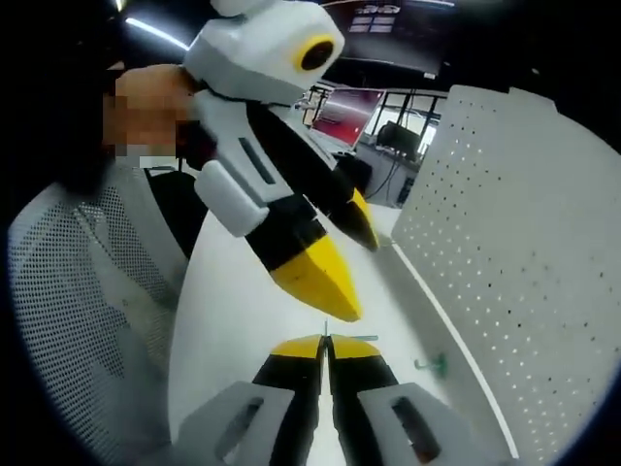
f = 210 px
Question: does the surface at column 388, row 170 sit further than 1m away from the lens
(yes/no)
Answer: Yes.

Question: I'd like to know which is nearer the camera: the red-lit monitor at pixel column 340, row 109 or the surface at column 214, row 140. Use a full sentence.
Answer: Looking at the red-lit monitor at pixel column 340, row 109 and the surface at column 214, row 140, the camera sits closer to the surface at column 214, row 140.

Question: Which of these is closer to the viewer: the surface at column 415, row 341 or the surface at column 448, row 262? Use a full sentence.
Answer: In this photo, of the surface at column 415, row 341 and the surface at column 448, row 262, the one closer to the camera is the surface at column 415, row 341.

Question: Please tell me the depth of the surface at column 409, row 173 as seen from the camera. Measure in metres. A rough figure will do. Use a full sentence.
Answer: The distance from the camera to the surface at column 409, row 173 is 1.96m.

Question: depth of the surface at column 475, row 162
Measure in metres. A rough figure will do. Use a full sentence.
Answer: Relative to the camera, the surface at column 475, row 162 sits at a depth of 0.24m.

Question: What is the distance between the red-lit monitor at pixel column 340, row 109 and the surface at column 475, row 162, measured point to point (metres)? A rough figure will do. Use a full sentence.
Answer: The 3D distance between the red-lit monitor at pixel column 340, row 109 and the surface at column 475, row 162 comes to 0.61m.

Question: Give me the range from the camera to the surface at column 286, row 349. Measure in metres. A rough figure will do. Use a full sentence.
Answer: In this image, the depth of the surface at column 286, row 349 is roughly 0.08m.

